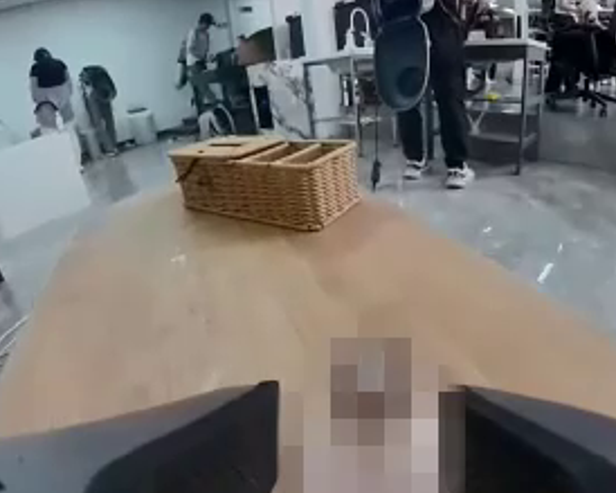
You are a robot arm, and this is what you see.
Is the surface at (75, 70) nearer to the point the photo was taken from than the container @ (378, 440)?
no
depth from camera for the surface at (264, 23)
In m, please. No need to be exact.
5.53 m
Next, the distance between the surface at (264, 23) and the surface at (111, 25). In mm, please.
2610 mm
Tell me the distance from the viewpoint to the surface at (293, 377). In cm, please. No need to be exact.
24 cm
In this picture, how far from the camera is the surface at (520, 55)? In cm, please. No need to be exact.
147 cm
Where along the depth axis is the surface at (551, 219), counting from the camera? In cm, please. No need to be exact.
125 cm
